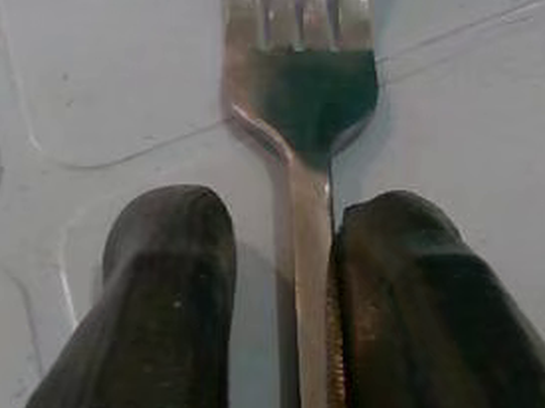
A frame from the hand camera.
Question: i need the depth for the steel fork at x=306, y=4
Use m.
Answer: roughly 0.136 meters

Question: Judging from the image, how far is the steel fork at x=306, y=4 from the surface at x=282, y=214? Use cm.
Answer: roughly 4.0 centimeters

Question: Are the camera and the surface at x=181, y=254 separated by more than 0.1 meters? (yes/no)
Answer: no

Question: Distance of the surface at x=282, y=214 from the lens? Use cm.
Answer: roughly 11.7 centimeters

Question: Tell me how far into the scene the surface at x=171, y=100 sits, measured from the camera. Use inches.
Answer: roughly 4.8 inches

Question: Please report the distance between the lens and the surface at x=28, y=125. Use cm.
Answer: roughly 11.7 centimeters

